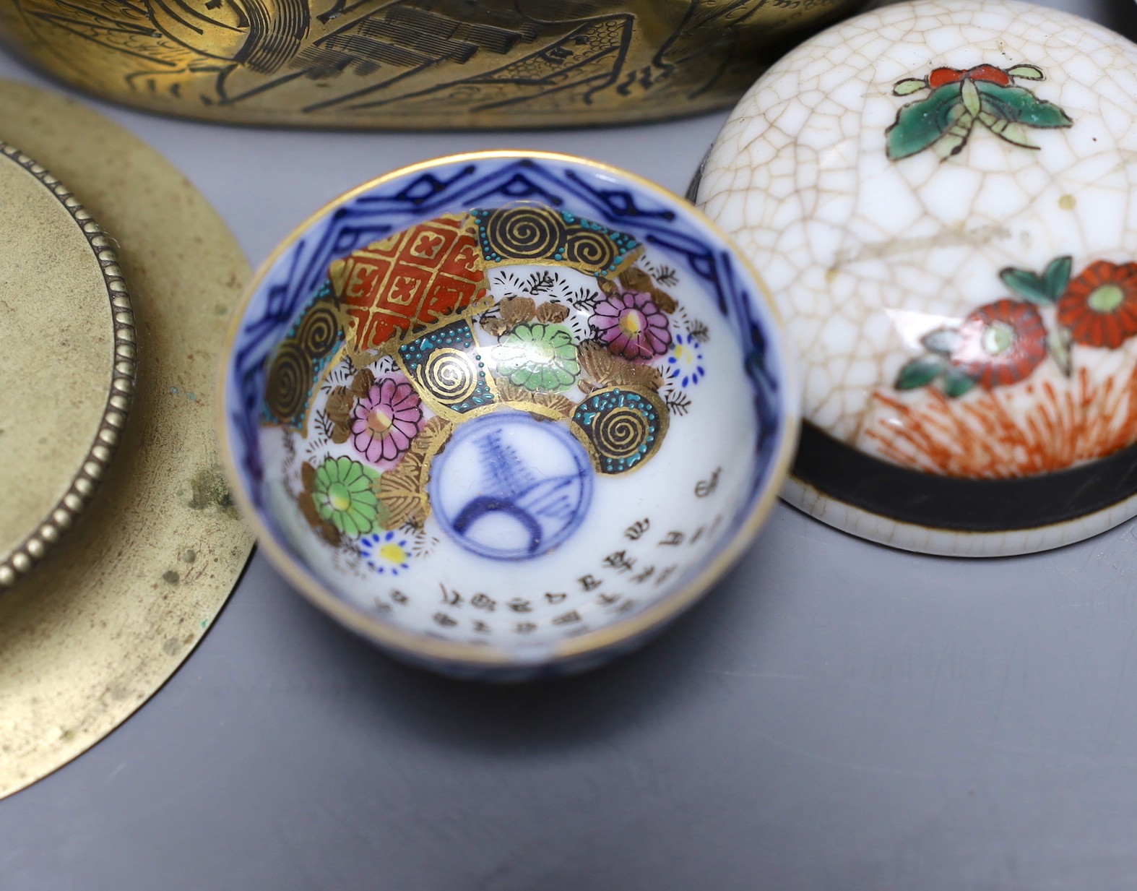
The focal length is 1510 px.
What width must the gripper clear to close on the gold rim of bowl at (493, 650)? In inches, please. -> 2.2 in
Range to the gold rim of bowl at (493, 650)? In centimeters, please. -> 14.5 cm
